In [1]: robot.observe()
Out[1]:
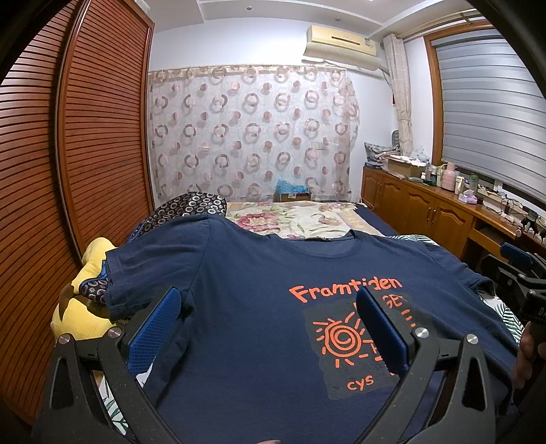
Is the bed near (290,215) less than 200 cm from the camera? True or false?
True.
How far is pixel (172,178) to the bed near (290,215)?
135 cm.
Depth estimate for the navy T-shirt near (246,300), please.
27 cm.
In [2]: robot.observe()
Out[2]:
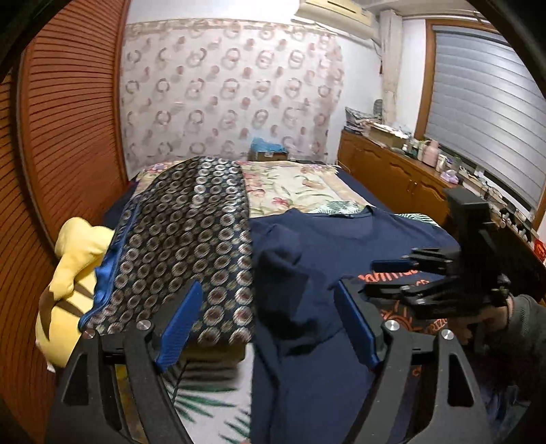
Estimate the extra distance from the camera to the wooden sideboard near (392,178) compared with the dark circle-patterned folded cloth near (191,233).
127 cm.
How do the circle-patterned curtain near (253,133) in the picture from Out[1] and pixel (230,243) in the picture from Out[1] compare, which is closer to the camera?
Pixel (230,243) in the picture from Out[1].
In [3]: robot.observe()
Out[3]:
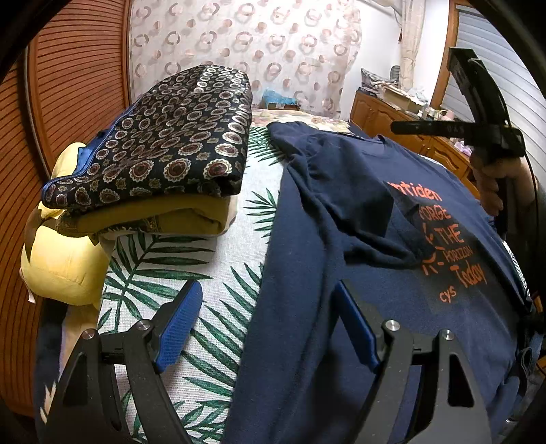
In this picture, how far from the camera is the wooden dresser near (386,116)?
146 cm.
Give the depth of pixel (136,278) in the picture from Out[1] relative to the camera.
22 cm.
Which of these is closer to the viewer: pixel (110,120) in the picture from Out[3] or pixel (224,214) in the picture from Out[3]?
Pixel (224,214) in the picture from Out[3].
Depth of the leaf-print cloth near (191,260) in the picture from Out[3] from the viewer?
14 cm.
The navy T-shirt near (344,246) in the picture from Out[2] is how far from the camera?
33 cm.
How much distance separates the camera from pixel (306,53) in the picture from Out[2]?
145 cm.
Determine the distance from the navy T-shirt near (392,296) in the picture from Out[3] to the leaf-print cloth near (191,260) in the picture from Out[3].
15 cm.
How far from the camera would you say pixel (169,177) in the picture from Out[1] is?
193 cm.
